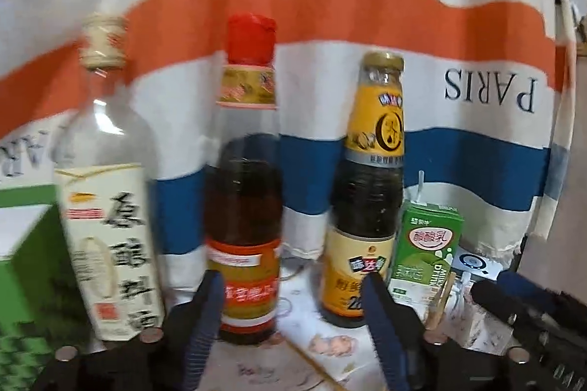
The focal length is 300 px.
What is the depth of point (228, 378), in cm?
20.8
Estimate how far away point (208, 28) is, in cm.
17.9
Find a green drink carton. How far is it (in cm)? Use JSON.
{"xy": [428, 254], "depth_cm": 29.3}
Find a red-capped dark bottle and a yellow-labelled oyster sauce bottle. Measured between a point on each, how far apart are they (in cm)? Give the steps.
Red-capped dark bottle: pixel (245, 215), depth ≈ 20.8 cm
Yellow-labelled oyster sauce bottle: pixel (366, 215), depth ≈ 23.3 cm
Difference in the image plane ≈ 9.1 cm
Depth difference = 23.3 - 20.8 = 2.5 cm
Distance = √(difference in the image plane² + depth difference²) = √(9.1² + 2.5²) = 9.4 cm
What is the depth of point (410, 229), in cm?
29.2
